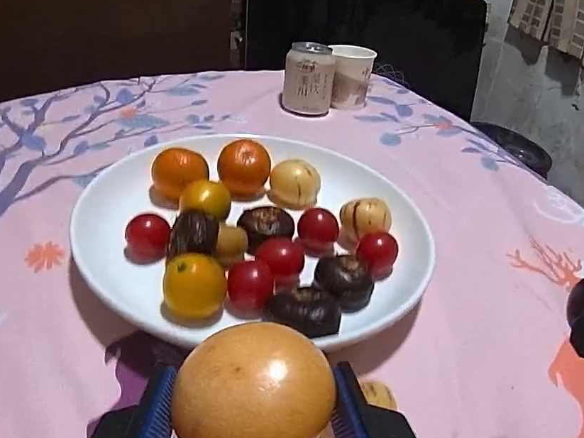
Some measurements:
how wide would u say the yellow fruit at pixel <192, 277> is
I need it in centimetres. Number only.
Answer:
3.5
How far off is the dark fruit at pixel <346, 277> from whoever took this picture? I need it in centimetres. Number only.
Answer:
26.5
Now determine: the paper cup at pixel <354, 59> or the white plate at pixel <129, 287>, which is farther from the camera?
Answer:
paper cup
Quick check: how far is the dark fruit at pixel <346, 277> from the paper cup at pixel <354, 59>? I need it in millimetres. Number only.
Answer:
392
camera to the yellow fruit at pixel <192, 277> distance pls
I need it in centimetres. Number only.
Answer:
23.9
